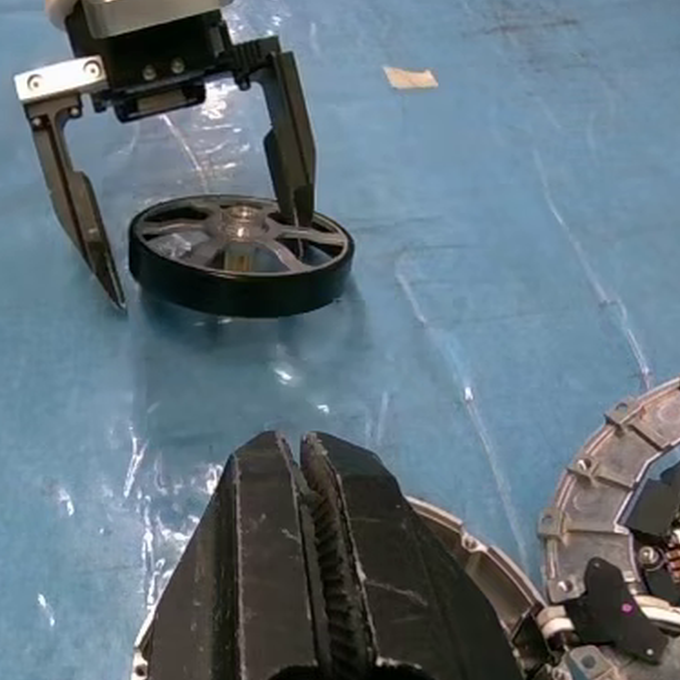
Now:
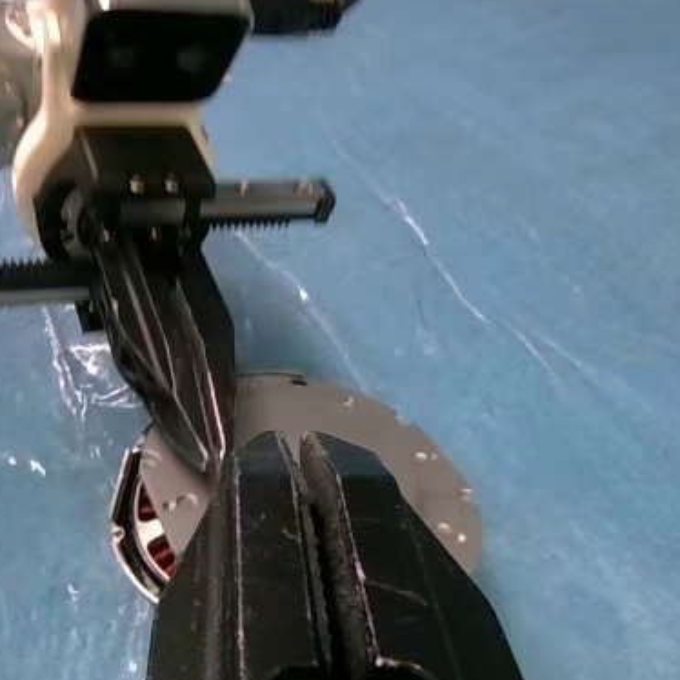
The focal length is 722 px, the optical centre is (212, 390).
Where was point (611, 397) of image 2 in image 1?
out of view
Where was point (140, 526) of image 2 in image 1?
hidden
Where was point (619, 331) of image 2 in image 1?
out of view
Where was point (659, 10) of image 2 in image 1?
out of view
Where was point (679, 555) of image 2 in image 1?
out of view
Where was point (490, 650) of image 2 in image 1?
on the gripper
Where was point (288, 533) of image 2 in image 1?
on the gripper
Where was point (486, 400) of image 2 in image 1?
out of view
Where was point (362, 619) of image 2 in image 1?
on the gripper
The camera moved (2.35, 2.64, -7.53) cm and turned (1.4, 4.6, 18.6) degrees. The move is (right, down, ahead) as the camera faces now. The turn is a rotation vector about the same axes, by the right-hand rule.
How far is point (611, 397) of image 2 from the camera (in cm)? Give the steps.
Same point in image 1: out of view, so can't triangulate
Estimated depth ≈ 25.3 cm
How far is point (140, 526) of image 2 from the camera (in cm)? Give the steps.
Same point in image 1: hidden, so can't triangulate
Estimated depth ≈ 22.3 cm
